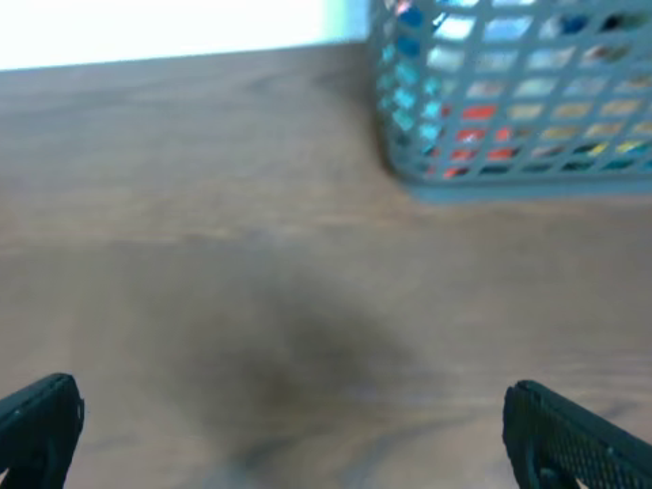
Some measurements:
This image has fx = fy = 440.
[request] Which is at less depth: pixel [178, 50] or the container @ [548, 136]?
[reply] the container @ [548, 136]
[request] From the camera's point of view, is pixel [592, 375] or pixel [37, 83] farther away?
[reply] pixel [37, 83]
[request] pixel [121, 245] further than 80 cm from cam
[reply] no
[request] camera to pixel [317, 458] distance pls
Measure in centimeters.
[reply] 30.8 cm
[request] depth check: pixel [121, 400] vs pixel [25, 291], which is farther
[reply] pixel [25, 291]
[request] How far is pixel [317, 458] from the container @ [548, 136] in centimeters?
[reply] 31.4 cm
